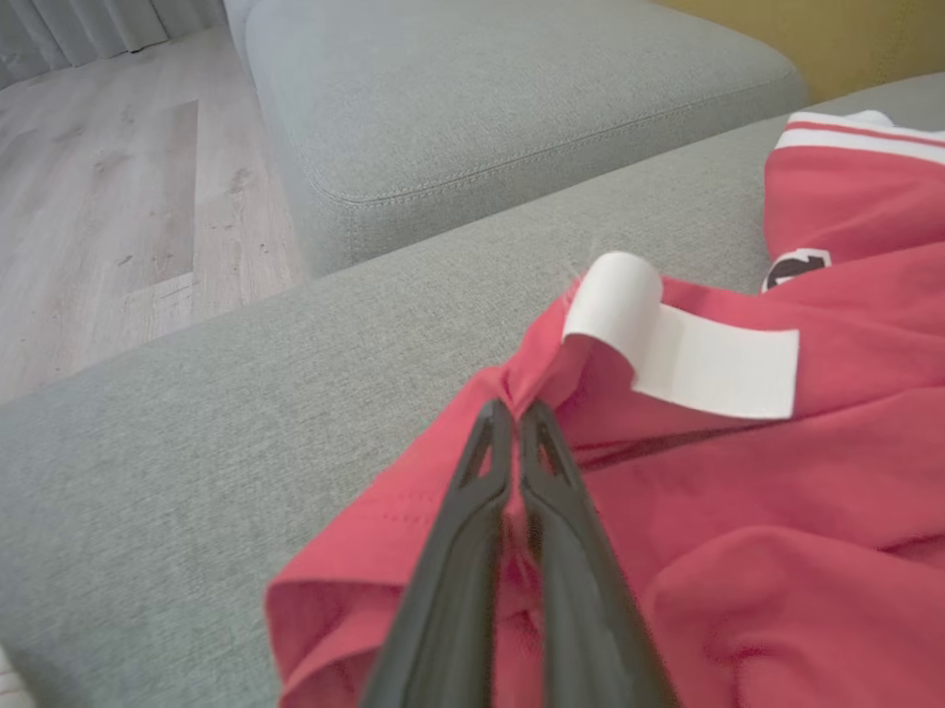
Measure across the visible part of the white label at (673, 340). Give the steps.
Actual size ≈ 5.5 cm
Opposite edges: (576, 295), (794, 397)
Size in the image = sqrt((794 - 576)^2 + (397 - 295)^2) = 241 px
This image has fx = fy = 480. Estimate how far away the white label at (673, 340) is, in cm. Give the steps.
Distance = focal length * actual size / size in the image = 480 * 5.5 / 241 = 11.0 cm
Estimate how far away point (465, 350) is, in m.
0.195
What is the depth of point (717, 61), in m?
0.479
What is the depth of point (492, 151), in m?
0.413
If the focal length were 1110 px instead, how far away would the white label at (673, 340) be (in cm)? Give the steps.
Distance = focal length * actual size / size in the image = 1110 * 5.5 / 241 = 25.3 cm
